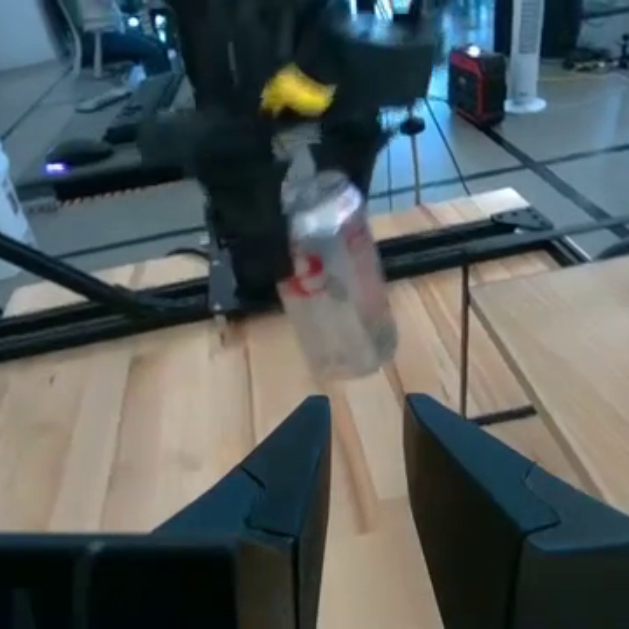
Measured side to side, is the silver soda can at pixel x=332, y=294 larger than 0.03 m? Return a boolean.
true

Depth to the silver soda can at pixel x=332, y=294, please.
0.337 m

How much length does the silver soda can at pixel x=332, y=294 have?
0.131 m

